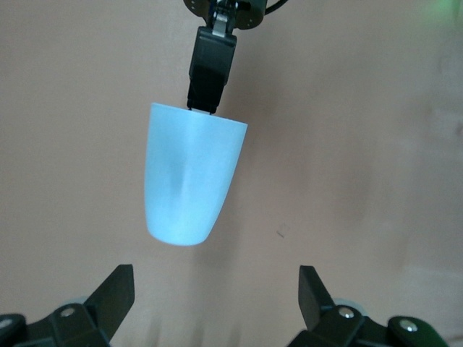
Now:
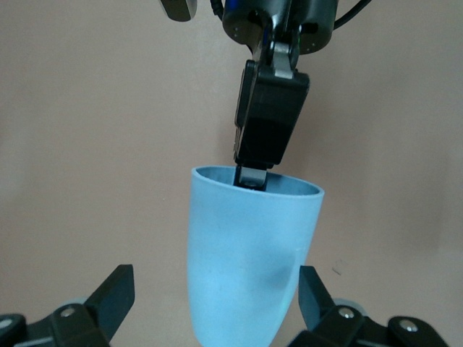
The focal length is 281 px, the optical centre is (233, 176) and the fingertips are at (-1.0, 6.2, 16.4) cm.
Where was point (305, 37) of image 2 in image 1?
[243, 13]
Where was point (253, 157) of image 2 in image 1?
[199, 99]
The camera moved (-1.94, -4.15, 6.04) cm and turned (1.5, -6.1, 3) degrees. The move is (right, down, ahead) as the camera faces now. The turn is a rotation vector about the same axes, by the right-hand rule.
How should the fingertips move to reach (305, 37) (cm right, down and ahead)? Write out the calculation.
Match in image 1: (243, 13)
Lens distortion: small
With the camera's turn undone = (243, 13) rotated by (-1.5, 6.1, -3) degrees = (264, 20)
Parallax in x = 264 − 305 = -41 px
Pixels from centre = 264 − 233 = 31 px
Depth = (focal length × move right − pixels from centre × move ahead) ÷ parallax = (281 × (-1.94) − 31 × 6.04) ÷ (-41) = (-545.14 − 187.24) ÷ (-41) = -732.38 ÷ (-41) = 17.9 cm
Right of the camera = (x − centre x) × depth ÷ focal length = (305 − 233) × 17.9 ÷ 281 = 4.6 cm
Down from the camera = (y − centre y) × depth ÷ focal length = (37 − 176) × 17.9 ÷ 281 = -8.9 cm
Offset = (right, down, depth) − fingertips = (4.6, -8.9, 17.9) − (-1.0, 6.2, 16.4) = (5.6, -15.1, 1.5) cm
Would closing now pinch that exact spot? no
